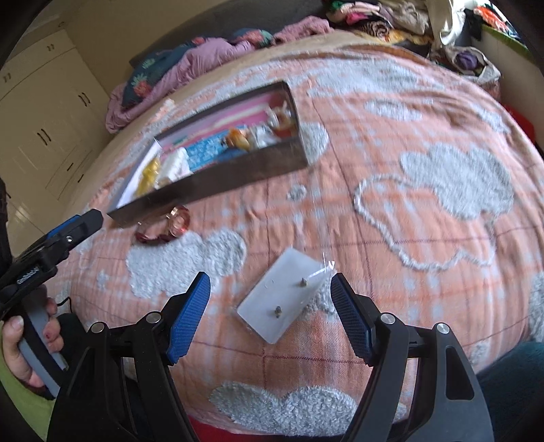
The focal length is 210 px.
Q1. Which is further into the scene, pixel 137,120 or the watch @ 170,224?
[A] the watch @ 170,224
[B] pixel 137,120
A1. B

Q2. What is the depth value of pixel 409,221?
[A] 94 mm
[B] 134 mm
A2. B

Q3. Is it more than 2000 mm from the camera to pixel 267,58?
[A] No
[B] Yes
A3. A

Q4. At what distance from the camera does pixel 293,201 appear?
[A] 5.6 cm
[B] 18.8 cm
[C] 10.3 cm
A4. B

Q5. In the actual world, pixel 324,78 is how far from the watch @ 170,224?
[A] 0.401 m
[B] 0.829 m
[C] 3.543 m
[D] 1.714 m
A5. A

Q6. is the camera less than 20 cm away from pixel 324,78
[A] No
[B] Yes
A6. A

